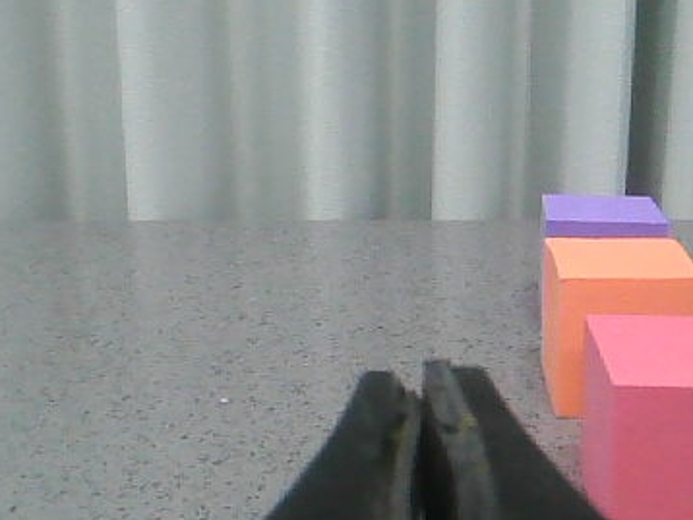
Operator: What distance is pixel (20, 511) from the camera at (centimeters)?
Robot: Roughly 34.4 centimeters.
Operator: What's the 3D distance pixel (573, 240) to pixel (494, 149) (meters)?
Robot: Roughly 0.291 meters.
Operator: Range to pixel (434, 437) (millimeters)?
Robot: Roughly 103 millimeters.
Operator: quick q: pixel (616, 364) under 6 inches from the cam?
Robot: No.
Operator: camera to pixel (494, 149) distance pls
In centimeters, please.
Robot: Roughly 71.2 centimeters.
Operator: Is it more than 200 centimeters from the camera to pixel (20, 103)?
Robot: No.
